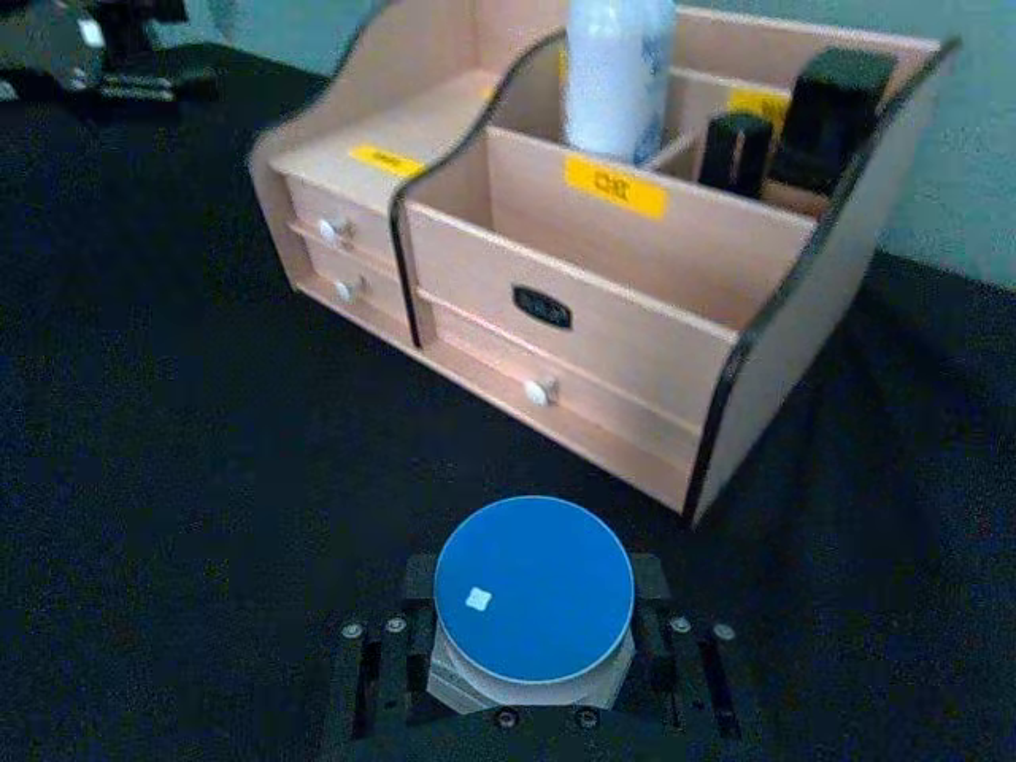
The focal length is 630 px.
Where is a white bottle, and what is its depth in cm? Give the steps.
Position in the image: (619, 38)
Edges: (569, 80), (667, 82)
Size in the image = sqrt((667 - 569)**2 + (82 - 80)**2) = 98 px
Actual size ~ 4.1 cm
Distance = focal length * actual size / size in the image = 630 * 4.1 / 98 = 26.4 cm
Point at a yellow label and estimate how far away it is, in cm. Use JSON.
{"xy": [600, 181], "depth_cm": 27.2}
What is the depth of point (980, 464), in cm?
26.6
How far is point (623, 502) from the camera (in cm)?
26.6
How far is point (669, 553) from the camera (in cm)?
24.8
